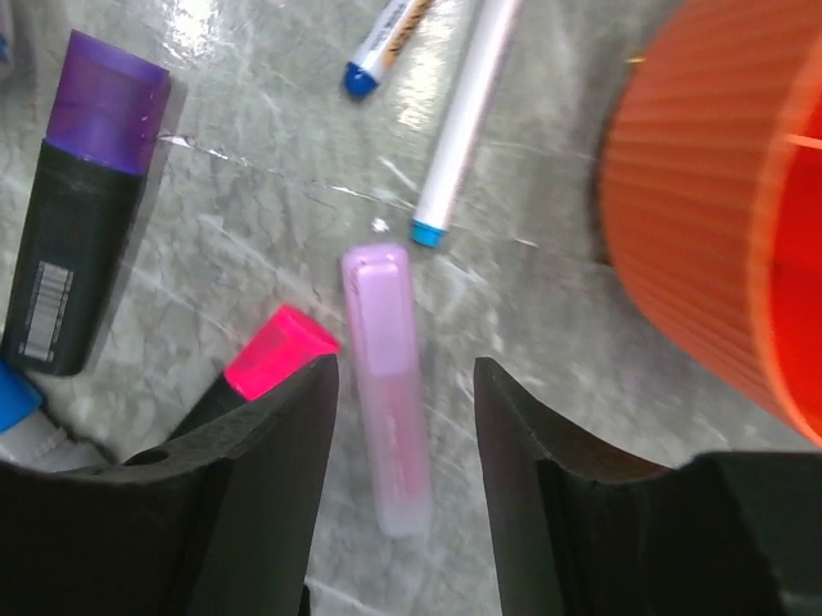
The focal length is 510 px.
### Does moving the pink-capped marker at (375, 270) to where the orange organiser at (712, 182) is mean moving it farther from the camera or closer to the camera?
closer

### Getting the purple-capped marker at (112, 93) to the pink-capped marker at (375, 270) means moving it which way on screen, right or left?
right

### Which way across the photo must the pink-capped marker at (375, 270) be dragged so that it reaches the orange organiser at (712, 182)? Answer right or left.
right

